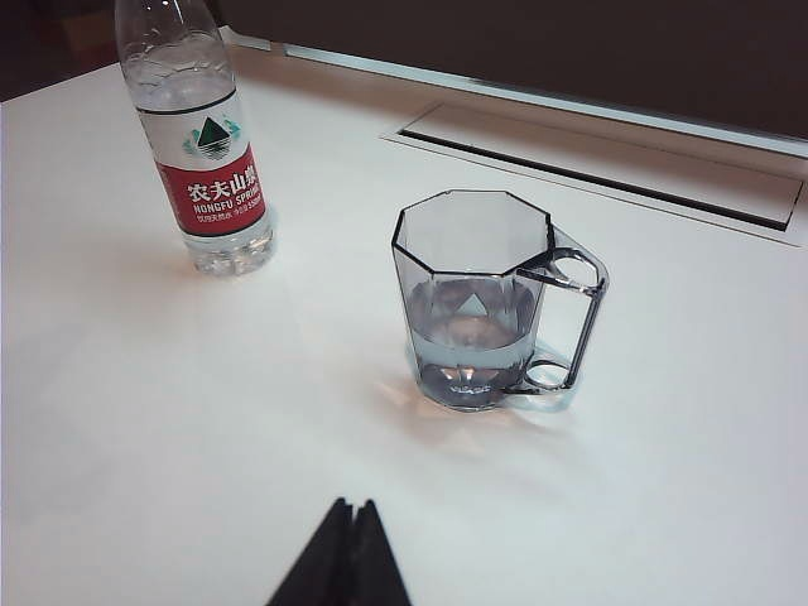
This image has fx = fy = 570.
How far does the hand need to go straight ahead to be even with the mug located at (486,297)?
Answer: 166mm
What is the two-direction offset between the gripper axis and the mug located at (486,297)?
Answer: Right: 40mm / down: 55mm
